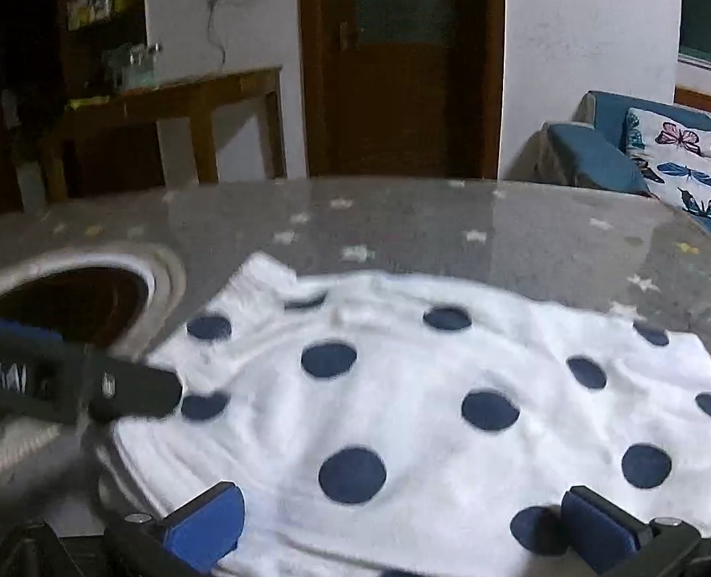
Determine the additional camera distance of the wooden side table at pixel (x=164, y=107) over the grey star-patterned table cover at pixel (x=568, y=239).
About 3.5 feet
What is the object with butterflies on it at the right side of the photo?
A cushion
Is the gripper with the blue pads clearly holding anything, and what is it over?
Nothing clearly held; it is over a white cloth with dark dots
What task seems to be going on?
Handling or folding a piece of fabric
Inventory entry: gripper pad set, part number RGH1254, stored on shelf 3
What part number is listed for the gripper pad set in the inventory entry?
The part number listed is RGH1254.
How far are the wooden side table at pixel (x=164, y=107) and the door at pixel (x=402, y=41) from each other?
About 3.9 feet
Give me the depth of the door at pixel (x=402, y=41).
About 6.9 feet
